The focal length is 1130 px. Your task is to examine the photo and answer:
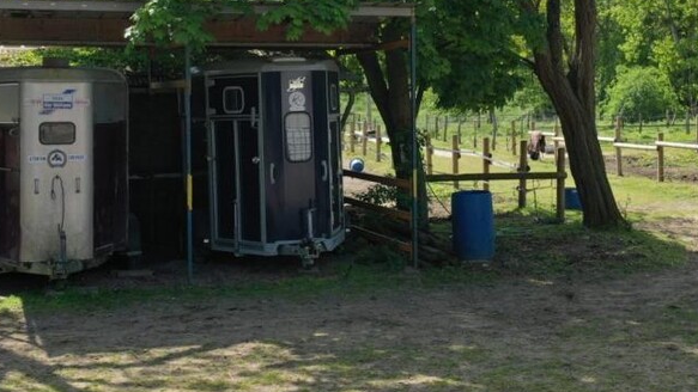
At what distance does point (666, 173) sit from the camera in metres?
24.9

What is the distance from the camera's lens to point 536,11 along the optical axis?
14143 mm

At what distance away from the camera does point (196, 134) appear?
45.9 feet

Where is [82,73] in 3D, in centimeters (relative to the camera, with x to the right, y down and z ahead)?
(-270, -127, 1193)

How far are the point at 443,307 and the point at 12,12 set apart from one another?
515 cm

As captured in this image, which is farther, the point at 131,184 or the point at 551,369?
the point at 131,184

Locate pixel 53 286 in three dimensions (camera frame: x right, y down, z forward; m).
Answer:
(-3.06, 0.93, 12.46)

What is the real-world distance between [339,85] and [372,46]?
0.72 metres

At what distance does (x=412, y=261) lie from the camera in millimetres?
13162

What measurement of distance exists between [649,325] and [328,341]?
2806 mm

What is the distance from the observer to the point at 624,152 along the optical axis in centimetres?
3172

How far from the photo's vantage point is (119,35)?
1268 cm

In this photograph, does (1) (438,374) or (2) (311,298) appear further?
(2) (311,298)

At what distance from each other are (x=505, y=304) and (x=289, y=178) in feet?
9.80

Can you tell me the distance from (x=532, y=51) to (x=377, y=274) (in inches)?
148

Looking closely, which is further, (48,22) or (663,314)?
(48,22)

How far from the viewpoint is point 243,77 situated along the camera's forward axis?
12708mm

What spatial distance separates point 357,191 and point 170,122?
8041 millimetres

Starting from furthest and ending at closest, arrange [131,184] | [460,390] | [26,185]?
[131,184], [26,185], [460,390]

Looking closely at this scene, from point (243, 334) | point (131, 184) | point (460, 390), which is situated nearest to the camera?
point (460, 390)

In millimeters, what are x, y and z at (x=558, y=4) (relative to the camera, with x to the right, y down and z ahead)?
(2843, -2613, 15075)

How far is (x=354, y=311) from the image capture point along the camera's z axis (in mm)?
10905

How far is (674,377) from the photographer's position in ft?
26.1
